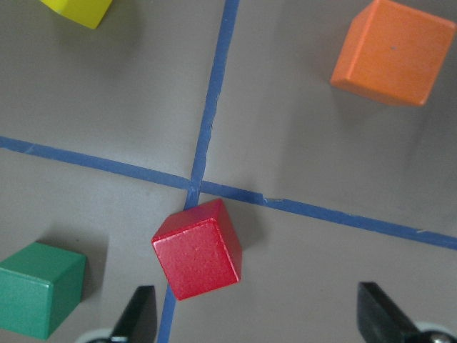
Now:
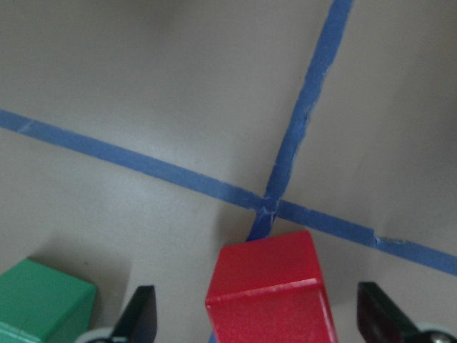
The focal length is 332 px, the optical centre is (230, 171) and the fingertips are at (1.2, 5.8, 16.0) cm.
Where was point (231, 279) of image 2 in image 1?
[168, 229]
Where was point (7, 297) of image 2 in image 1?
[25, 263]
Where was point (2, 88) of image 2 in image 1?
[12, 125]
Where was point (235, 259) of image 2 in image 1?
[173, 220]
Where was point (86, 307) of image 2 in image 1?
[80, 270]
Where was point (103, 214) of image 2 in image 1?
[87, 203]
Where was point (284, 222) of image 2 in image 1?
[206, 195]
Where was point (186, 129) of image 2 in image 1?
[136, 140]
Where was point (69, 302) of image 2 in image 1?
[67, 264]
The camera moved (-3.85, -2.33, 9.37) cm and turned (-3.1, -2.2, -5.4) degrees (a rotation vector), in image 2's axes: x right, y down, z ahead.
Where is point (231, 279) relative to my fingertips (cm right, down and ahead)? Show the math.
In image 1: (168, 229)
Lens distortion: small
With the camera's turn undone = (168, 229) rotated by (3.1, 2.2, 5.4) degrees = (177, 205)
Disparity in y = 205 - 279 = -74 px
Pixels from centre = 205 - 171 = 34 px
Depth = (focal length · move down - pixels from centre · move ahead) / disparity = (332 · (-2.33) - 34 · 9.37) / (-74) = (-773.56 - 318.58) / (-74) = -1092.14 / (-74) = 14.8 cm
Right of the camera = (x - centre x) · depth / focal length = (231 - 230) · 14.8 / 332 = 0.0 cm
Down from the camera = (y - centre y) · depth / focal length = (279 - 171) · 14.8 / 332 = 4.8 cm
From the fingertips = (right, down, depth) - fingertips = (0.0, 4.8, 14.8) - (1.2, 5.8, 16.0) = (-1.2, -1.0, -1.2) cm
Between the fingers? maybe
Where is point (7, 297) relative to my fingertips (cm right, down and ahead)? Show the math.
In image 1: (25, 263)
Lens distortion: small
With the camera's turn undone = (25, 263) rotated by (3.1, 2.2, 5.4) degrees = (38, 224)
Disparity in y = 224 - 297 = -73 px
Pixels from centre = 224 - 171 = 53 px
Depth = (focal length · move down - pixels from centre · move ahead) / disparity = (332 · (-2.33) - 53 · 9.37) / (-73) = (-773.56 - 496.61) / (-73) = -1270.17 / (-73) = 17.4 cm
Right of the camera = (x - centre x) · depth / focal length = (7 - 230) · 17.4 / 332 = -11.7 cm
Down from the camera = (y - centre y) · depth / focal length = (297 - 171) · 17.4 / 332 = 6.6 cm
From the fingertips = (right, down, depth) - fingertips = (-11.7, 6.6, 17.4) - (1.2, 5.8, 16.0) = (-12.9, 0.8, 1.4) cm
Between the fingers? no
